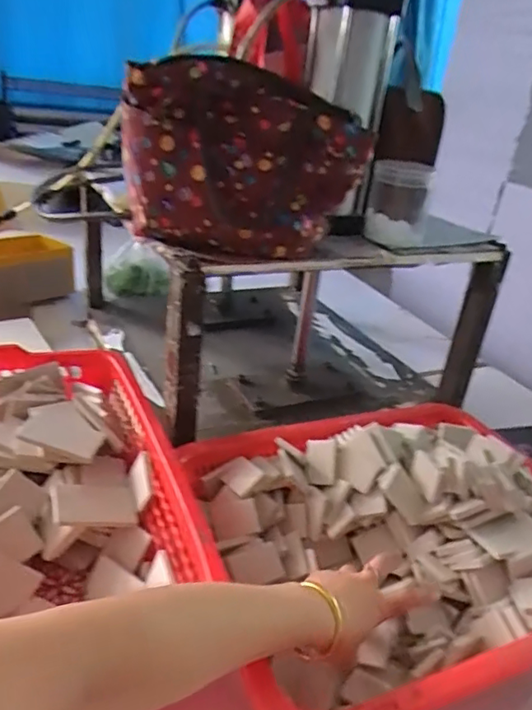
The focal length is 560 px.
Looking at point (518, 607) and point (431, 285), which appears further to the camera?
point (431, 285)

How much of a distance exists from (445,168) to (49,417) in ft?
3.120

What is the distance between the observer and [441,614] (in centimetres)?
58.8

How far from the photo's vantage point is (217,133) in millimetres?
584

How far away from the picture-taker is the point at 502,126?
3.969ft

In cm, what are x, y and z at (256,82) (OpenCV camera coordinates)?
(-1.0, -28.8, 59.2)

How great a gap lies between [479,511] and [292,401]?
1.171 feet

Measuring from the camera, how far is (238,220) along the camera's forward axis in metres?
0.631

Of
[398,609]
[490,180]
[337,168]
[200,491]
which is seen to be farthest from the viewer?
[490,180]

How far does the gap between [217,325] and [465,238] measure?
1.634 feet

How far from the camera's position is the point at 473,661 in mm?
462

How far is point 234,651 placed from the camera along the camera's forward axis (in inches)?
15.02

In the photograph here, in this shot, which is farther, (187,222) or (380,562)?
(187,222)

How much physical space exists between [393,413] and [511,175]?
2.585ft

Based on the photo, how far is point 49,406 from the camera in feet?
2.387

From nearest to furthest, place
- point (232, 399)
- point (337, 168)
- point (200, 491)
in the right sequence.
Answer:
point (337, 168), point (200, 491), point (232, 399)

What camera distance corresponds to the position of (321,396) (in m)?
0.914

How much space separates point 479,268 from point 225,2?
534 mm

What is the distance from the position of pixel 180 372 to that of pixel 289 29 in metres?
0.430

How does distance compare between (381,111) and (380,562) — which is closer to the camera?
(380,562)

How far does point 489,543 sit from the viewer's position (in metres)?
0.594

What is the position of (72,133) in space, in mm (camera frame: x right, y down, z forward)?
(-797, -912, 2299)

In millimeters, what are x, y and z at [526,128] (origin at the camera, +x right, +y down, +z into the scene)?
(573, -498, 1229)
